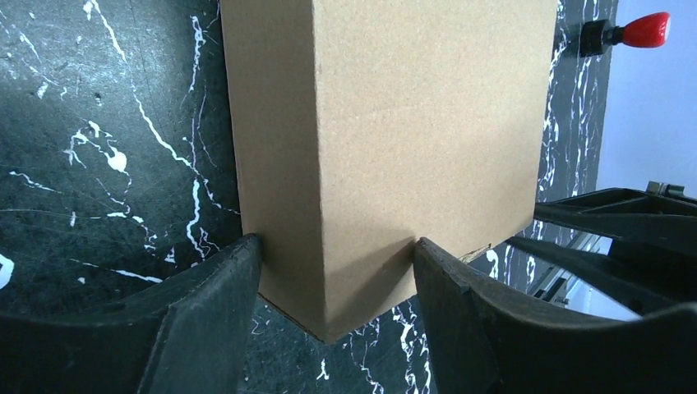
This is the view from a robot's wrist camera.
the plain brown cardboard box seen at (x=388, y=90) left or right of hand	right
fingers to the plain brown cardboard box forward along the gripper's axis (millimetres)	27
